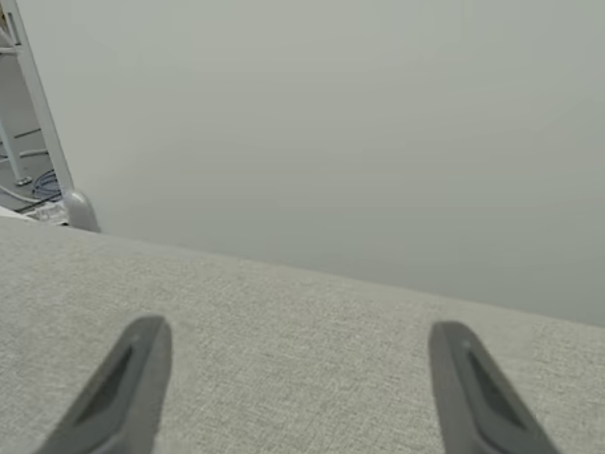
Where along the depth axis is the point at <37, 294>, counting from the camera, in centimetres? roughly 38.0 cm
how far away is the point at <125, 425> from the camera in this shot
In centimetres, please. roughly 8.2 cm
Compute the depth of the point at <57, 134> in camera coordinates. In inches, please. roughly 30.6 in
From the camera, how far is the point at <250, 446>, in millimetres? roughly 255 mm
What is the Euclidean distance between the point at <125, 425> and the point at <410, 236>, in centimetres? roughly 52.5 cm
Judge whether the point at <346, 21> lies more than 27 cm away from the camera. yes
